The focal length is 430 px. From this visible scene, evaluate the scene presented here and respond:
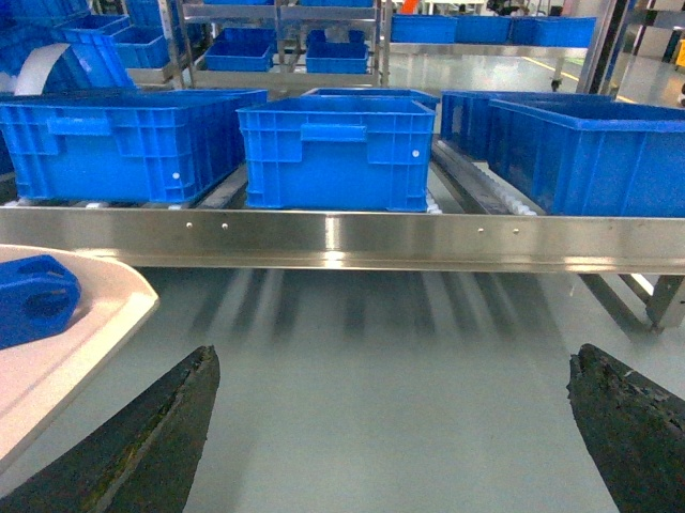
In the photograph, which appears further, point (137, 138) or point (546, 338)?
point (546, 338)

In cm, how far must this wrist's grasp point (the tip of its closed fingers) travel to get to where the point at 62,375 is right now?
24.3

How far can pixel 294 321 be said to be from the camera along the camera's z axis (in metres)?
1.012

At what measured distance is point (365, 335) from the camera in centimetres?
97.4

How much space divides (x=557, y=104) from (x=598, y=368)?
3.799ft

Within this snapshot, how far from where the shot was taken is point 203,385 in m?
0.091

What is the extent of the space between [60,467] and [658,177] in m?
0.840

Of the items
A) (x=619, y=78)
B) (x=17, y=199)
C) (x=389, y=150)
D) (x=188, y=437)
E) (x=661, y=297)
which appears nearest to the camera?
(x=188, y=437)

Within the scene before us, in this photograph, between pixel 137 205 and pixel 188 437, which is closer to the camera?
pixel 188 437

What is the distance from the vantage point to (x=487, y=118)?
3.584 feet

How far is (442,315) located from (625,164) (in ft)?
1.645

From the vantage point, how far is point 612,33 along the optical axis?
4.015ft

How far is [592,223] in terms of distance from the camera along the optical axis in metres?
0.685

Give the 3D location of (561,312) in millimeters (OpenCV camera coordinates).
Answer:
(511, 120, 1040)

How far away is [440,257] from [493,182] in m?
0.360

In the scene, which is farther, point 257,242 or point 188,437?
point 257,242

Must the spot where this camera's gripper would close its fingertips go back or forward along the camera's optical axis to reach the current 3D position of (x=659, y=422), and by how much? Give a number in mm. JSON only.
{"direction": "back", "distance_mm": 27}

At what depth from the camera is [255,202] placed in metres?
0.737

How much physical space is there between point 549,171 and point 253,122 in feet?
1.680

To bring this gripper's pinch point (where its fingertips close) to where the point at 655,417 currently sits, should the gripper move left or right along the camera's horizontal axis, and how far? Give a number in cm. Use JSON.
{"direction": "right", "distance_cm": 4.5}

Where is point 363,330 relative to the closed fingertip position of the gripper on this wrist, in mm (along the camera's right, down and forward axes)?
(20, 132, 883)

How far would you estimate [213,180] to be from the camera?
34.58 inches

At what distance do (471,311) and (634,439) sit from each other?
39.23 inches

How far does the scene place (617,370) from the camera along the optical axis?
0.295 ft

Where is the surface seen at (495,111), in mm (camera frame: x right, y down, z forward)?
(351, -371, 1044)

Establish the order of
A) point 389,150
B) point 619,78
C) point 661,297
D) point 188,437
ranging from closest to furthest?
point 188,437, point 389,150, point 661,297, point 619,78

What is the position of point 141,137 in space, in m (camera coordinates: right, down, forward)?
(-0.348, -0.210, 0.711)
